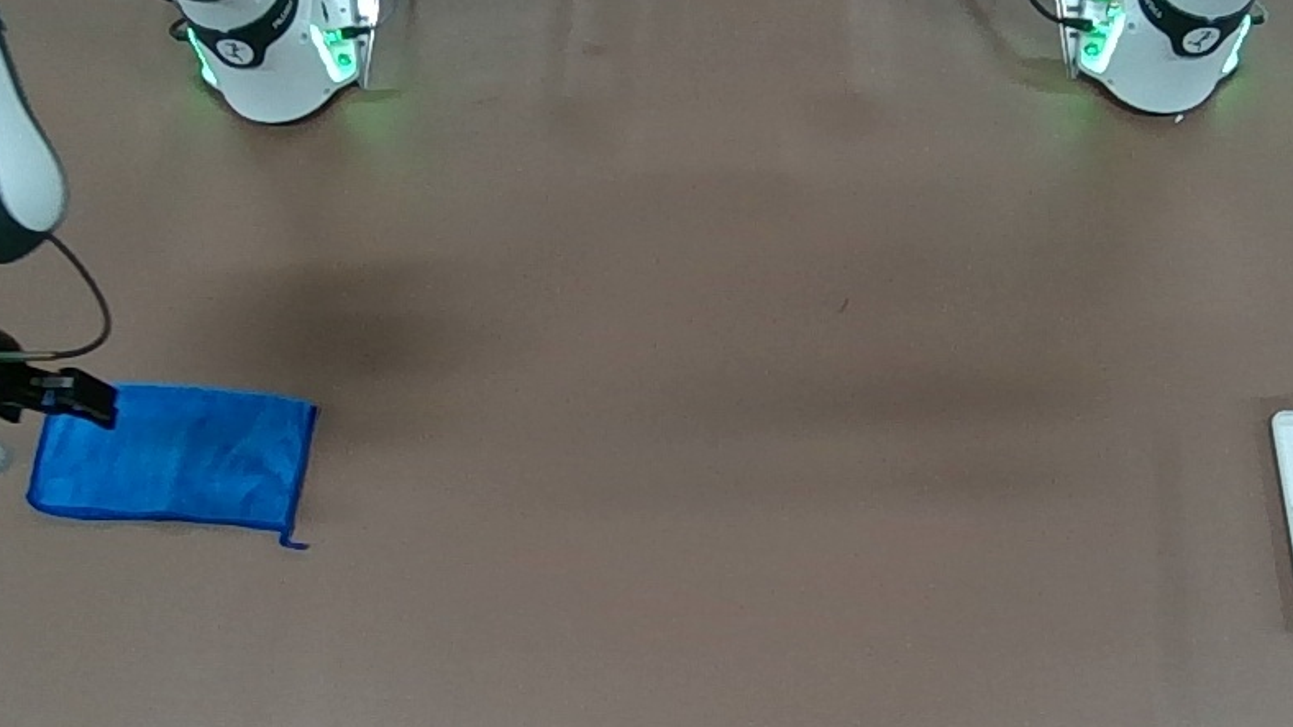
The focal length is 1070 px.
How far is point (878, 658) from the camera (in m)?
1.06
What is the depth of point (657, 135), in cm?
127.3
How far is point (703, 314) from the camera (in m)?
1.20
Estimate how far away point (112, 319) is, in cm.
121.5
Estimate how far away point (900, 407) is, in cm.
115.8
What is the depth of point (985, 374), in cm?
117.2
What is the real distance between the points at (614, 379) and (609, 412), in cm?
4.0
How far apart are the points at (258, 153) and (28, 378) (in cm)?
50.4
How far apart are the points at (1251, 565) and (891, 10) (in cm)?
78.5
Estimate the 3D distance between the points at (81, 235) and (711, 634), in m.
0.88
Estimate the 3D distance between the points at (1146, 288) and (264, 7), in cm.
102.1
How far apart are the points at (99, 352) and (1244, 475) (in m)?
1.25
